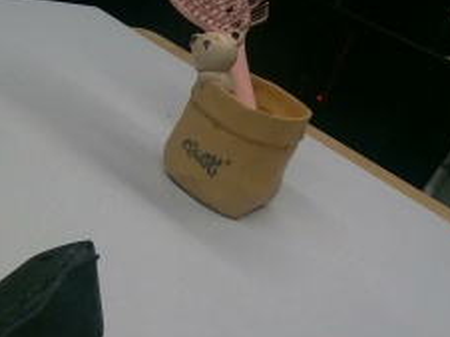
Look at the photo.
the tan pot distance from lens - 26.6cm
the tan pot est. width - 7.4cm
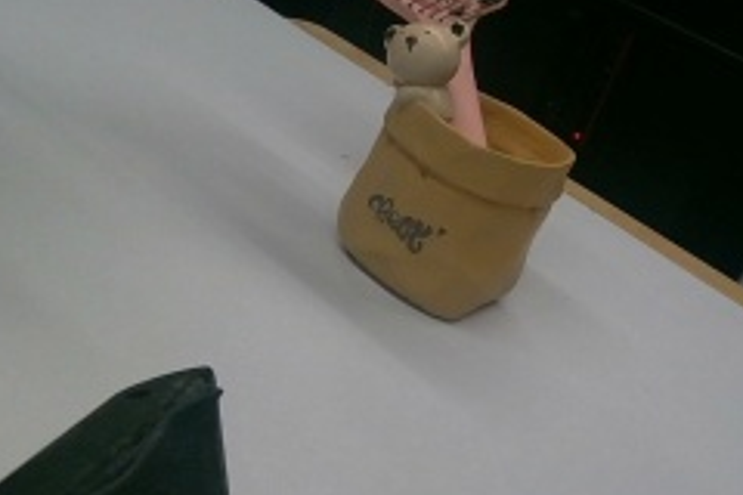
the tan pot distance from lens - 25.9cm
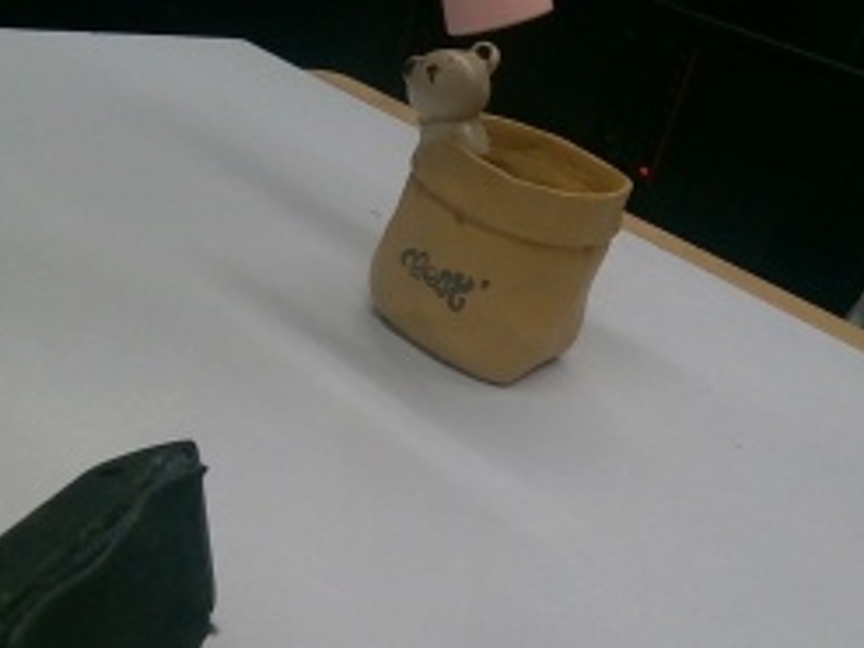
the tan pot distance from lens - 24.9cm
